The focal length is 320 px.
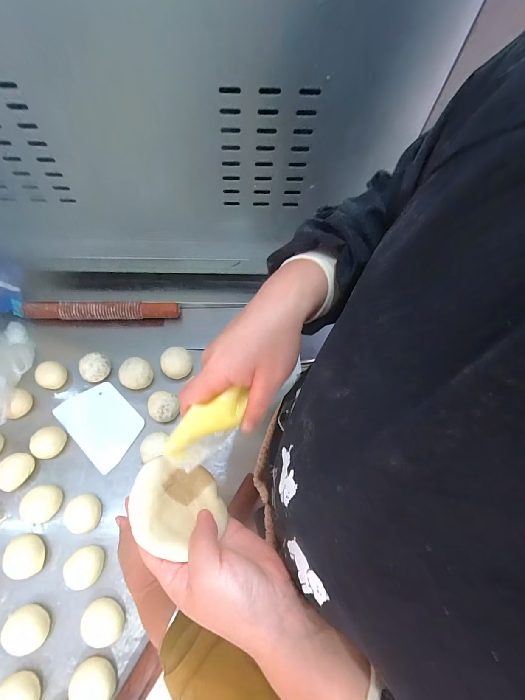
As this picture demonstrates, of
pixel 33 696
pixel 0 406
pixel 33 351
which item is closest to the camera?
pixel 33 696

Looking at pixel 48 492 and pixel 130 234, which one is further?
pixel 130 234

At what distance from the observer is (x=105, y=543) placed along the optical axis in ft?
1.421

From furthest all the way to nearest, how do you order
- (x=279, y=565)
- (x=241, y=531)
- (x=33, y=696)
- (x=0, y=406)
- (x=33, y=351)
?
(x=33, y=351) → (x=0, y=406) → (x=33, y=696) → (x=241, y=531) → (x=279, y=565)

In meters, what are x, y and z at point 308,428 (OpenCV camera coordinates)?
(0.031, 0.058, 0.223)

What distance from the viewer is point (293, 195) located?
0.502 m

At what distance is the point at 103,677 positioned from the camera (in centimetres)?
35.8

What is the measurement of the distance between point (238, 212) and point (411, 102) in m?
0.260

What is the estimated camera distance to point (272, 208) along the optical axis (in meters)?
0.519

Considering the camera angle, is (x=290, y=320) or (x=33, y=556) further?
(x=33, y=556)

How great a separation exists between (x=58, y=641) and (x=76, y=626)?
2.8 centimetres

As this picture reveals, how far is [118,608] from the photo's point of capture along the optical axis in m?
0.398

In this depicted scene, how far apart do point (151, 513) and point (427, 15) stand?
0.584 m

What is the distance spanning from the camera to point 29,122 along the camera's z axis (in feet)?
1.307

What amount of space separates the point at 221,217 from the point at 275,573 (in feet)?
1.641

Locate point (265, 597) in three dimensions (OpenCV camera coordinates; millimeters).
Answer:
(1, 167, 197)

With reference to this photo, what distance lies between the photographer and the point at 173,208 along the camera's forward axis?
0.521m

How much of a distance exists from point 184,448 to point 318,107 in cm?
41.9

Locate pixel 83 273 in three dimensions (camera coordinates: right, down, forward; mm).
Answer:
(-367, -151, 634)

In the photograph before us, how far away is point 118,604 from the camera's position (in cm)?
40.3

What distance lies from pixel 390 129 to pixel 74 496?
2.312ft

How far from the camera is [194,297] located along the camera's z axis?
26.52 inches

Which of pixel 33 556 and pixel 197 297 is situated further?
pixel 197 297
